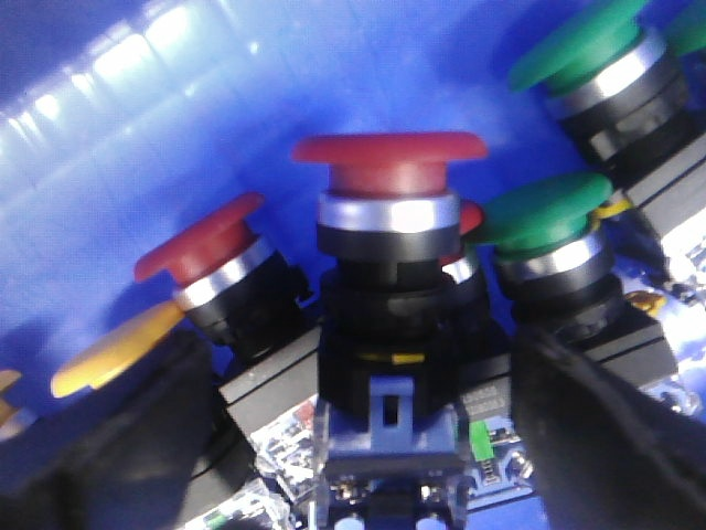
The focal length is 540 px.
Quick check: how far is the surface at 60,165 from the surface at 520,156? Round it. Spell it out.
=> Thirteen centimetres
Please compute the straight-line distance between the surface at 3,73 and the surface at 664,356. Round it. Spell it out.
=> Nineteen centimetres
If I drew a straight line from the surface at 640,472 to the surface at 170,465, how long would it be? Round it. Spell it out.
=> Seven centimetres
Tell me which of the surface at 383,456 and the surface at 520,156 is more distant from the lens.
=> The surface at 520,156
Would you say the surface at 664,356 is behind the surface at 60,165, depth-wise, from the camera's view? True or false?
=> False
